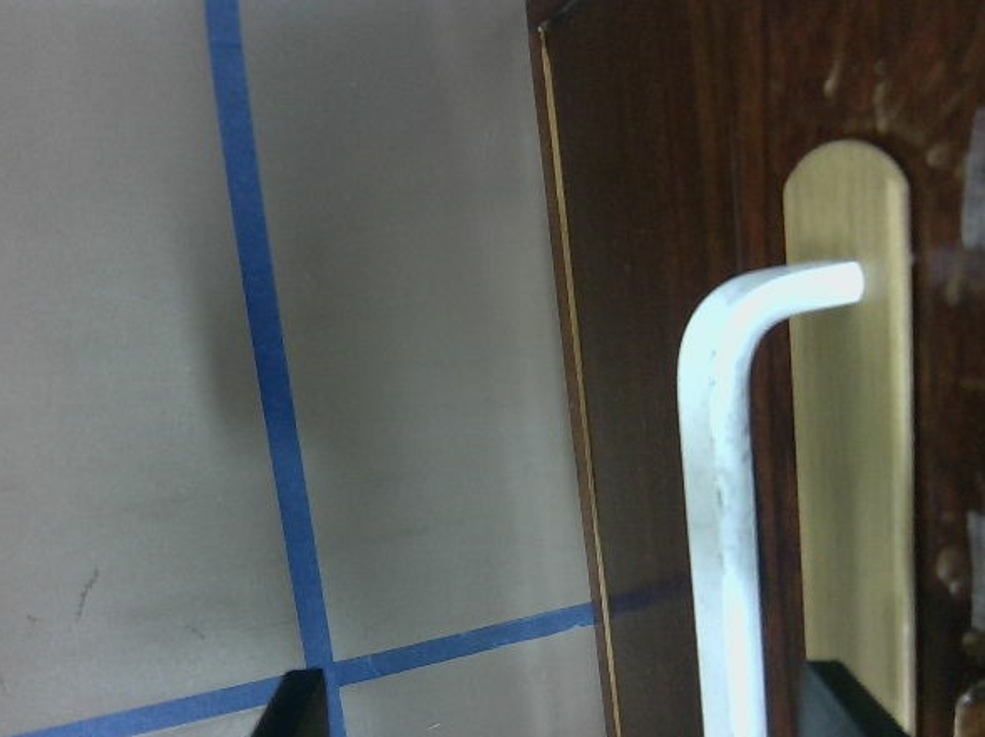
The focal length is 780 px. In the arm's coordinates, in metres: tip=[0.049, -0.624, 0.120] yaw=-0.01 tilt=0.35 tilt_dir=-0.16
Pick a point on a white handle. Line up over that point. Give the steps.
White handle: pixel (745, 308)
Going straight down, the gripper lands at: (409, 507)
Error right in the picture ~ 0.027 m
Error up in the picture ~ 0.076 m
Picture right, in the arm's axes = (cos(yaw), sin(yaw)) = (cos(-0.01), sin(-0.01)) = (1.000, -0.010)
Picture up, in the arm's axes = (-sin(yaw), cos(yaw)) = (0.010, 1.000)
Move = error right * picture right + error up * picture up = 0.027 * (1.000, -0.010) + 0.076 * (0.010, 1.000) = (0.028, 0.076) m
New position = tip + move = (0.049, -0.624) + (0.028, 0.076) = (0.077, -0.548) m
Distance to move = sqrt(0.028**2 + 0.076**2) = 0.081 m
Lined up to begin with (within 0.02 m)? 0.081 >= 0.02, so no
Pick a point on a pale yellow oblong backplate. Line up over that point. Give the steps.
Pale yellow oblong backplate: pixel (845, 193)
Going straight down, the gripper lands at: (409, 507)
Error right in the picture ~ 0.051 m
Error up in the picture ~ 0.097 m
Picture right, in the arm's axes = (cos(yaw), sin(yaw)) = (cos(-0.01), sin(-0.01)) = (1.000, -0.010)
Picture up, in the arm's axes = (-sin(yaw), cos(yaw)) = (0.010, 1.000)
Move = error right * picture right + error up * picture up = 0.051 * (1.000, -0.010) + 0.097 * (0.010, 1.000) = (0.052, 0.096) m
New position = tip + move = (0.049, -0.624) + (0.052, 0.096) = (0.101, -0.528) m
Distance to move = sqrt(0.052**2 + 0.096**2) = 0.109 m
Lined up to begin with (within 0.02 m)? 0.109 >= 0.02, so no
